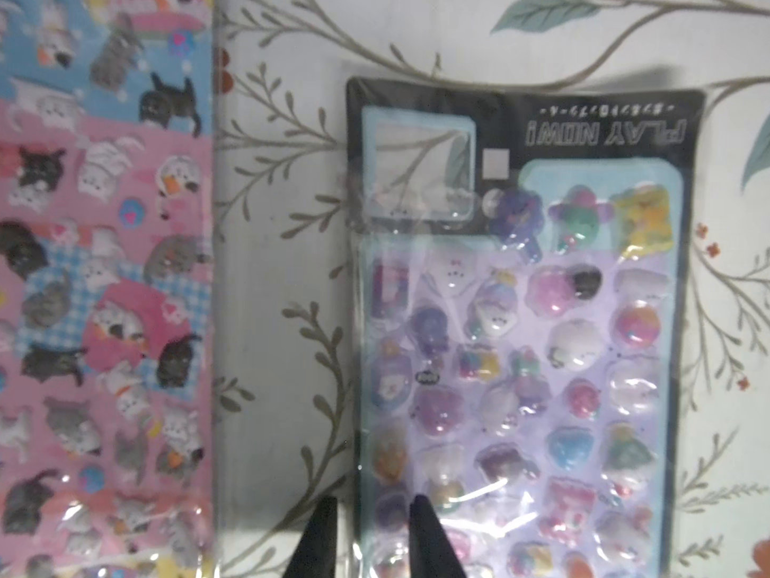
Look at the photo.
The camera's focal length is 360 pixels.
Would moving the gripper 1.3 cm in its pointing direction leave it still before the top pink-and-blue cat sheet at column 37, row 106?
Yes
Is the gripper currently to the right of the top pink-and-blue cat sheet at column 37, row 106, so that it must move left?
Yes
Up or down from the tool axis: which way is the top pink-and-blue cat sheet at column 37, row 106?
Up
